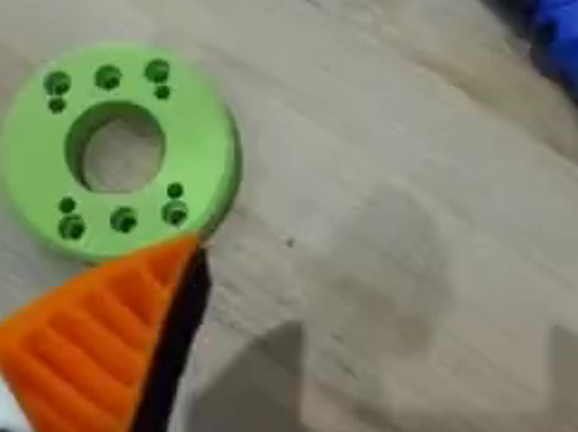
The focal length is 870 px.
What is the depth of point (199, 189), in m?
0.332
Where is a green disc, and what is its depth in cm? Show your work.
Pixel: (106, 82)
Edge pixels: (1, 177), (230, 118)
Apparent size = √((230 - 1)² + (177 - 118)²) = 236 px
Physical size ≈ 8.8 cm
Distance = focal length · physical size / apparent size = 870 · 8.8 / 236 = 32.4 cm
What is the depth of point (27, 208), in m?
0.327
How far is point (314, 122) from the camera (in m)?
0.362
